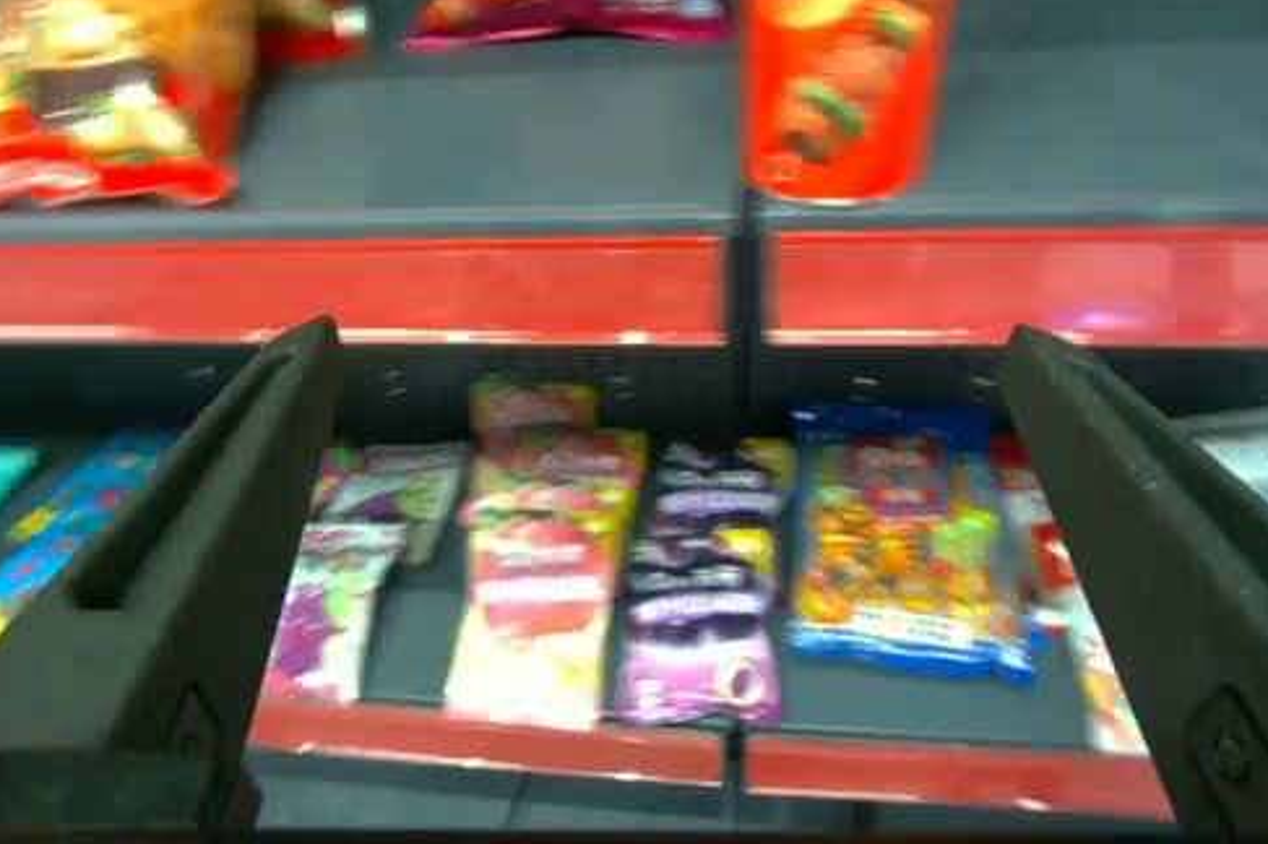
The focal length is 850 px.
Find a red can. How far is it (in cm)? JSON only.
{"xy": [850, 63], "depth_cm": 26.5}
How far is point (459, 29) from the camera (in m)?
0.443
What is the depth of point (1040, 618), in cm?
60.3
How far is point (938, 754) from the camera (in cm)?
55.8
